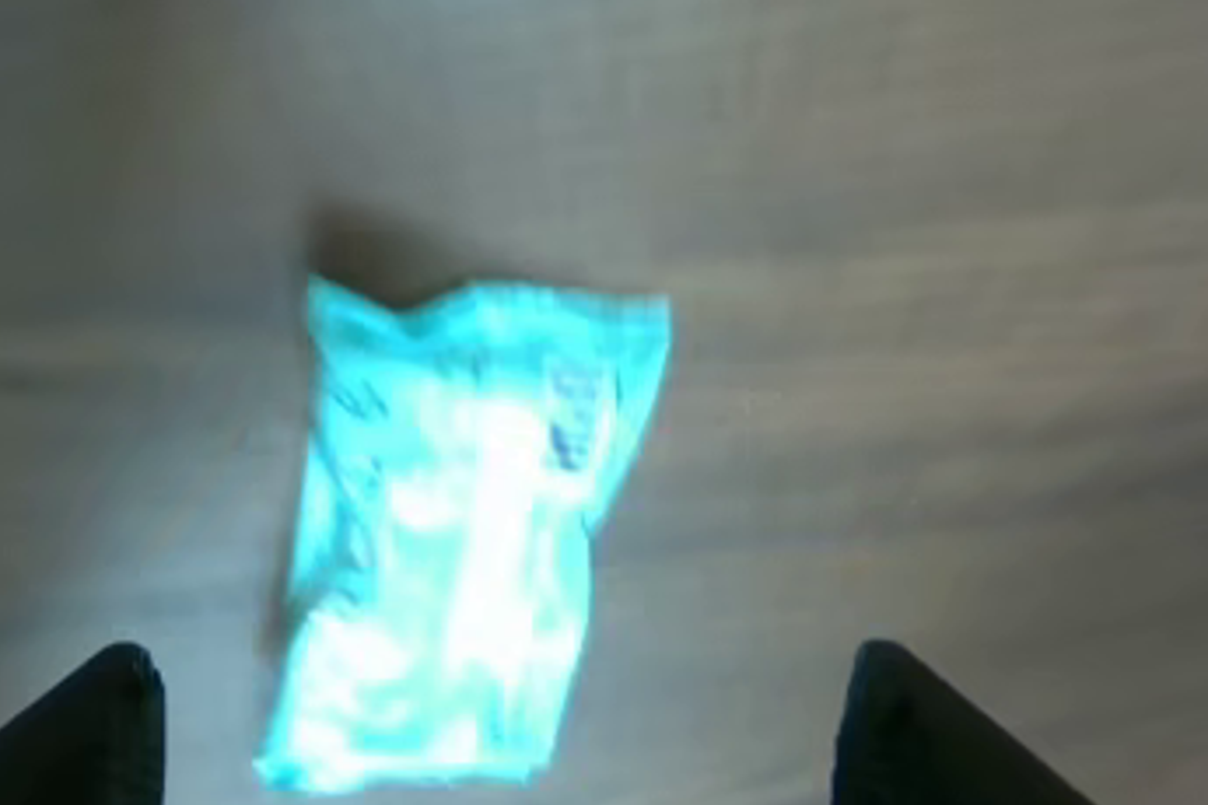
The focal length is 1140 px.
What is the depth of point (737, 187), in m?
0.261
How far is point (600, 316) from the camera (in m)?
0.260
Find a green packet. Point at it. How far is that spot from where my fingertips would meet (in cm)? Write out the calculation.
Where the fingertips would meet: pixel (471, 707), depth ≈ 9.5 cm
Green packet: pixel (488, 390), depth ≈ 24.8 cm
Forward = object depth − fingertip depth = 24.8 − 9.5 = 15.3 cm
Right of the fingertips ≈ 0.2 cm
Down from the fingertips ≈ -1.5 cm
Straight-line distance = √(forward² + right² + down²) = √(15.3² + 0.2² + (-1.5)²) = 15.4 cm
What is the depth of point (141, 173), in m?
0.237
